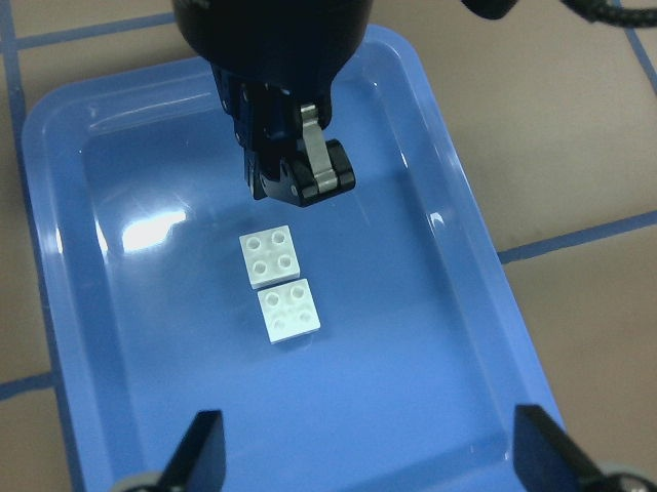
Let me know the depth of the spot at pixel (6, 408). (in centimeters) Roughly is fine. 28 cm
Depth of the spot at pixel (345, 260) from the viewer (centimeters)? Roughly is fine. 32 cm
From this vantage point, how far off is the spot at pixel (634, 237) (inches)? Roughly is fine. 14 in
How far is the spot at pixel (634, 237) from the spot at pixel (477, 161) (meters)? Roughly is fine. 0.13 m
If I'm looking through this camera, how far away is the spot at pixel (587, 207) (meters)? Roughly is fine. 0.35 m
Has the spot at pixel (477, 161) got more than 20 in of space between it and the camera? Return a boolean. false
